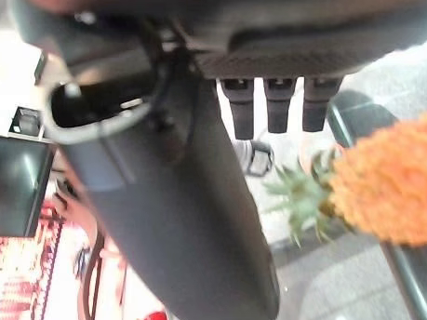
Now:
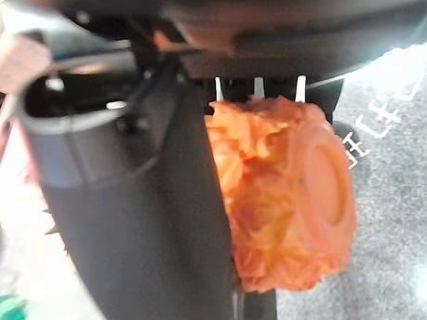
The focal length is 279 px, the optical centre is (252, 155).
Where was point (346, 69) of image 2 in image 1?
on the gripper
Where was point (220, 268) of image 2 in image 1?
on the gripper
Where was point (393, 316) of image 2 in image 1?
out of view
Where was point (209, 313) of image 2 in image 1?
on the gripper
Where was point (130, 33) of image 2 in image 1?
on the gripper
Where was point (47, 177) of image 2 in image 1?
on the gripper
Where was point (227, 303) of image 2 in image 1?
on the gripper
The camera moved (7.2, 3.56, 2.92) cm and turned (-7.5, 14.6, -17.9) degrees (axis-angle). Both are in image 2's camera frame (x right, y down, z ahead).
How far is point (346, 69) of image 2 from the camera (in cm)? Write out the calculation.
Same point in image 1: it moves with the camera, so can't triangulate
Depth by eye: about 7.4 cm
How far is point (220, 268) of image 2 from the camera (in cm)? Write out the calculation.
Same point in image 1: it moves with the camera, so can't triangulate
Depth by eye: about 6.7 cm
